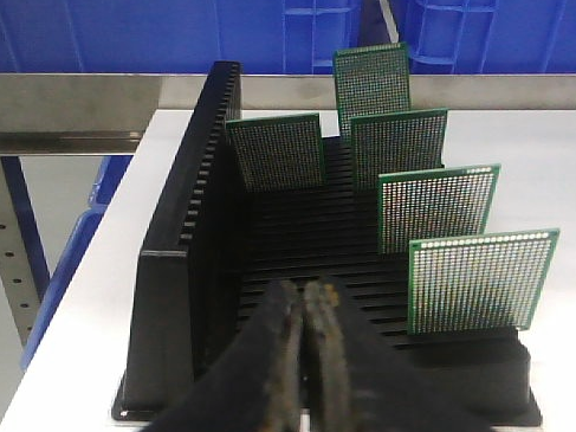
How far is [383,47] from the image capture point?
1.485 feet

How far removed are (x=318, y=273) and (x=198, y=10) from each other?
1.065 feet

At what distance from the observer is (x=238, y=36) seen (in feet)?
1.852

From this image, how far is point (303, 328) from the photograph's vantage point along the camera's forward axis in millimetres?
110

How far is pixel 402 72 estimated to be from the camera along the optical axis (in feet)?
1.499

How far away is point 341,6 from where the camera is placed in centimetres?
54.4

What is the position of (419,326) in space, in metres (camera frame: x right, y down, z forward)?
(0.065, 0.054, 0.289)

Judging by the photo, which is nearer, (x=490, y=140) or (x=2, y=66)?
(x=490, y=140)

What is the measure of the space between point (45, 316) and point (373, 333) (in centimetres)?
87.5

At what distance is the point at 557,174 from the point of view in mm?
489

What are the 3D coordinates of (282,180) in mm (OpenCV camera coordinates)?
(-4, -25, 414)

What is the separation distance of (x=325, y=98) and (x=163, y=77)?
0.167m

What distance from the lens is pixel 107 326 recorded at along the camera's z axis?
13.61 inches

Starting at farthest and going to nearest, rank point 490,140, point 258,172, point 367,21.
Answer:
point 367,21, point 490,140, point 258,172

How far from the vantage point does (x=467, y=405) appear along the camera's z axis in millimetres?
285

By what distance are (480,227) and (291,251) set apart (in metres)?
0.113

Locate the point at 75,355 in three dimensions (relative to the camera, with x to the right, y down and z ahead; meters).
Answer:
(-0.116, 0.076, 0.327)

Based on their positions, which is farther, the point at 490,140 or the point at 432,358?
the point at 490,140

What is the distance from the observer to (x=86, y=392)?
1.006ft

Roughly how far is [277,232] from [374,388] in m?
0.304

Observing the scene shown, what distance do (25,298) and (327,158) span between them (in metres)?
0.676

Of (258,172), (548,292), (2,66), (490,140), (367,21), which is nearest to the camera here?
(548,292)

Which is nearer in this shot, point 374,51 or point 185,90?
point 374,51
